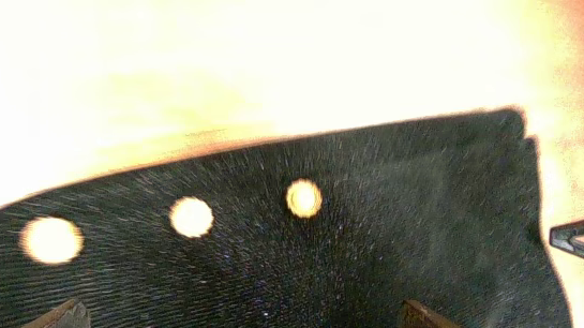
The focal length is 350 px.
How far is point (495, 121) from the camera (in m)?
0.341
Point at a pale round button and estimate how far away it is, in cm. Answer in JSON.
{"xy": [192, 219], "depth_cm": 21.6}
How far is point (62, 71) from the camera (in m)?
0.192
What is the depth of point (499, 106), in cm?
35.1
